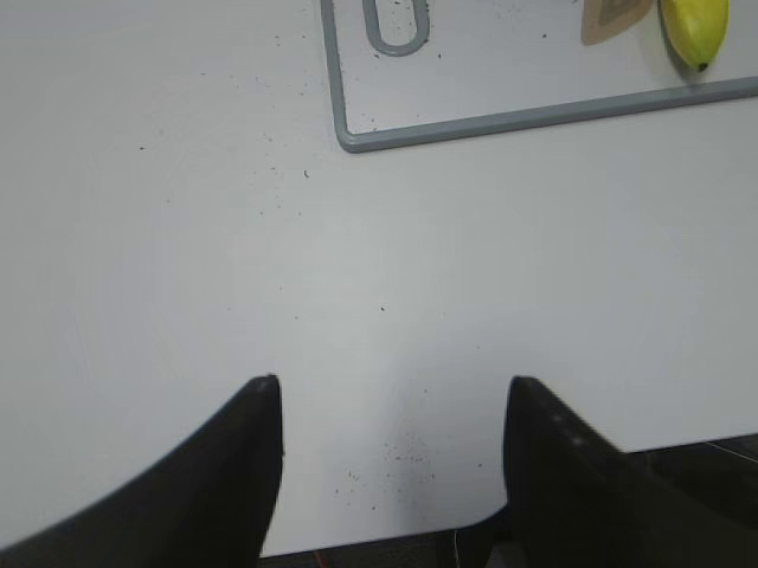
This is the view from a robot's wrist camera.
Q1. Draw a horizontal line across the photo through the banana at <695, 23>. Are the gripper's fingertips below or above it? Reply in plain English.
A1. In the photo, the gripper's fingertips are below the banana at <695, 23>.

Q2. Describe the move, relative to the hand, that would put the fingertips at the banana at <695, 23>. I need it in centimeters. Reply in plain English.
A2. Estimate: 17.2 cm to the right, 8.4 cm up and 25.6 cm forward.

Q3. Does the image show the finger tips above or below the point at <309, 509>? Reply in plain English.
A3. The finger tips appear above the point at <309, 509> in the image.

